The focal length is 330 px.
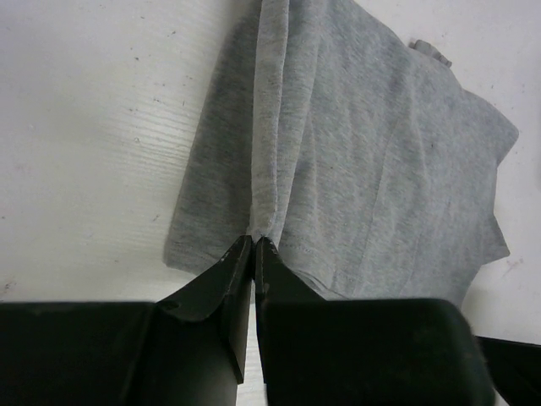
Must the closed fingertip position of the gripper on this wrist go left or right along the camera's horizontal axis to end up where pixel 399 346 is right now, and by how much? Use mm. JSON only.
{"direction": "right", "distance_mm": 18}

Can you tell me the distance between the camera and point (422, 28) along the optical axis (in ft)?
1.02

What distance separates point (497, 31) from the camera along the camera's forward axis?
379 millimetres

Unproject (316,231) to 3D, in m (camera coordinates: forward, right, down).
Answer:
(0.234, 0.037, 0.017)

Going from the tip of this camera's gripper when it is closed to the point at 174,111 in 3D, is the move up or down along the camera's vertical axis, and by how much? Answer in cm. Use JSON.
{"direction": "up", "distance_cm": 7.4}

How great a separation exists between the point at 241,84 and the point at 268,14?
0.142 feet

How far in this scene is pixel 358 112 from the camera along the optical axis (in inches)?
10.41

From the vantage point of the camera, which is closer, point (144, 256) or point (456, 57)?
point (144, 256)

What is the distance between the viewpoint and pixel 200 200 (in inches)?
8.02

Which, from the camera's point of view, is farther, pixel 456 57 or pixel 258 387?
pixel 456 57

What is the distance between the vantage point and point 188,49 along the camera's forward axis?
20.0 centimetres

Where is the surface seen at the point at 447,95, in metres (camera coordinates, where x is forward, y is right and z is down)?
(0.324, 0.182, -0.112)

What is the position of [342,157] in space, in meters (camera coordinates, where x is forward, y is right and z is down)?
(0.256, 0.061, -0.039)

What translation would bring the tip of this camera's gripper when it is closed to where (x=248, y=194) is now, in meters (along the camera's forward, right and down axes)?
(0.066, -0.006, -0.025)

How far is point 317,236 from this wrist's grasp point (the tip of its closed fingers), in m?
0.10

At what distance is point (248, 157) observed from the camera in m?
0.21

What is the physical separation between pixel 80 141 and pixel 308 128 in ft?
0.48

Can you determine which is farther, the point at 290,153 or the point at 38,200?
the point at 290,153

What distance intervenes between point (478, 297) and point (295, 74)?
13.16 inches

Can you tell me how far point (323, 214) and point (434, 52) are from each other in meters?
0.21

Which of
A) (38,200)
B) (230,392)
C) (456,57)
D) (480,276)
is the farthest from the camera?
(480,276)

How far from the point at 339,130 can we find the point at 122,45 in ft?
0.52

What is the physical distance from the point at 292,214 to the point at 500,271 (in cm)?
32.8

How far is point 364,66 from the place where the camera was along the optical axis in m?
0.27

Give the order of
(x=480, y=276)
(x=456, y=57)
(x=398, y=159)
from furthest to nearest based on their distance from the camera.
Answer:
(x=480, y=276)
(x=456, y=57)
(x=398, y=159)

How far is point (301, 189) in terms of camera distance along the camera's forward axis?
0.23 m

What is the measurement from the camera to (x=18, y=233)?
16.1cm
